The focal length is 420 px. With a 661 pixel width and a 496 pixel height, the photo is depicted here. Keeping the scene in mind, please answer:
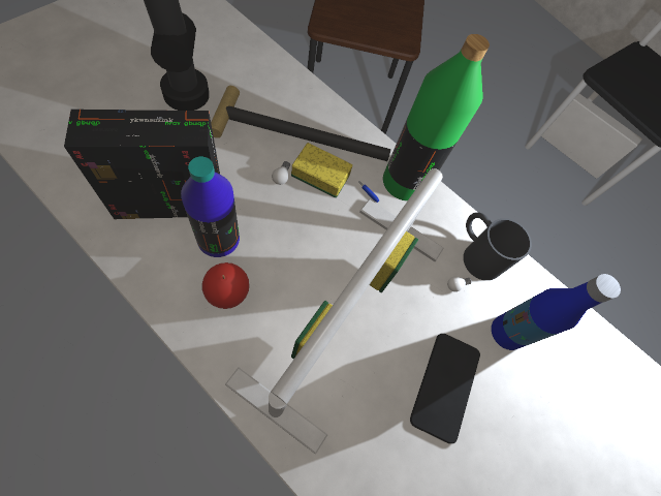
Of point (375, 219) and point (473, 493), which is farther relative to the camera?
point (375, 219)

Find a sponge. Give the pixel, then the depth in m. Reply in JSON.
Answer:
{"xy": [394, 262], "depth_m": 0.587}

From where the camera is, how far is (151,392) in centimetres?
141.0

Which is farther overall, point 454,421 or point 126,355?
point 126,355

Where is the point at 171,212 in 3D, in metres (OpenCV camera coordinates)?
(-0.261, -0.059, 0.693)

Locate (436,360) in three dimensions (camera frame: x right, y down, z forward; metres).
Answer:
(0.166, 0.176, 0.660)

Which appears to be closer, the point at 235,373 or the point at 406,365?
the point at 235,373

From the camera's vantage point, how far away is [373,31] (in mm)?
1623

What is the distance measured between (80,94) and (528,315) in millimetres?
866

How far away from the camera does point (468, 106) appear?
0.576 metres

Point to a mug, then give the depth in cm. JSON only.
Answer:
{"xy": [503, 240], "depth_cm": 73.4}

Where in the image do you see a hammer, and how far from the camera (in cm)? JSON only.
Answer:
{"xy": [288, 128], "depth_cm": 79.3}

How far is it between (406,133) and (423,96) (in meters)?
0.081

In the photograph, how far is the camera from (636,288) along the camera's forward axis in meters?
1.838

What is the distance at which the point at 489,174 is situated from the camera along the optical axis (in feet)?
6.552

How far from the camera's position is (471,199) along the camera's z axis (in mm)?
1920

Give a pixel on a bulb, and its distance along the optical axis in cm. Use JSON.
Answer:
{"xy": [281, 174], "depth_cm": 74.2}

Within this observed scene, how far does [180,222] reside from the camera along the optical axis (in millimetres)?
708

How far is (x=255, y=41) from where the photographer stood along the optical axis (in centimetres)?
90.8

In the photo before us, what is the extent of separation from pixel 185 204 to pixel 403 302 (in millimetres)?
376

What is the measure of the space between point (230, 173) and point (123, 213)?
192mm
